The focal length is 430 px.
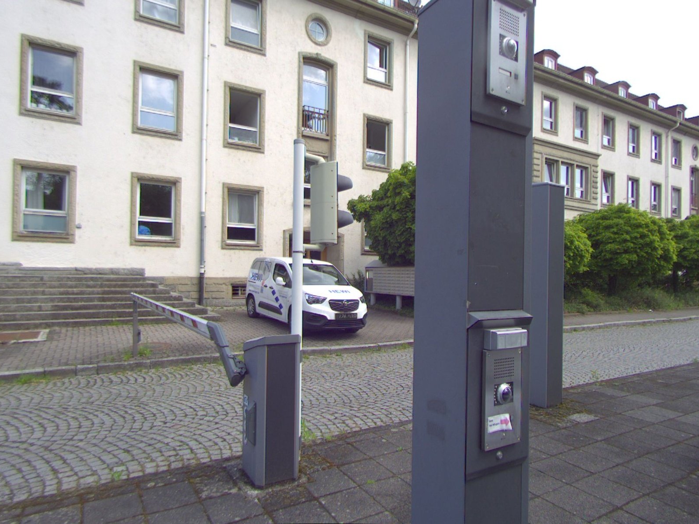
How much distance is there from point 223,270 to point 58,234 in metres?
5.06

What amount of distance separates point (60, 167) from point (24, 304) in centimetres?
480

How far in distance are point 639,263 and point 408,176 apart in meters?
21.6

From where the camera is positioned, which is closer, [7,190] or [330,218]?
[330,218]

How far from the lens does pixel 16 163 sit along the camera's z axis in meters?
11.9

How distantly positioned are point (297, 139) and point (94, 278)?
1051cm

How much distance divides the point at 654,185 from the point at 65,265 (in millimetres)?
36051

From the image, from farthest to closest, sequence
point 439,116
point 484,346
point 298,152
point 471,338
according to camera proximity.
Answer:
point 471,338, point 484,346, point 298,152, point 439,116

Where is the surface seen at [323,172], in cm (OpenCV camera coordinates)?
(-19, -62, 308)

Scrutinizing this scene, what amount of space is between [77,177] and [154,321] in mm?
5685

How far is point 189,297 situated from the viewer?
1197 centimetres

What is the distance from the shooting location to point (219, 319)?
11206 mm

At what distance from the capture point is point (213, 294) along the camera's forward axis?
14809 millimetres

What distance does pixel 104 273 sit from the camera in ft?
38.4

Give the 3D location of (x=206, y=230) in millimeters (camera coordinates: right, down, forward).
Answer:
(-4980, -1042, 14749)

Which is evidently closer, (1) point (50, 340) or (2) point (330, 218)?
(2) point (330, 218)

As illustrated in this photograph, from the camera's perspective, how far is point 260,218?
1575 cm

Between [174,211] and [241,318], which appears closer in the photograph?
[241,318]

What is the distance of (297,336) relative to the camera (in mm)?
9727

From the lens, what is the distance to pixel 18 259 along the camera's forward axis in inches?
468

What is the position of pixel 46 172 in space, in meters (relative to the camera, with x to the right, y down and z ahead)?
(-10.69, -3.04, 14.69)

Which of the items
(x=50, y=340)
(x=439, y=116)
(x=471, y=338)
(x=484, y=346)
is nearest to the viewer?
(x=439, y=116)

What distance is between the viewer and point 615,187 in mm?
28809
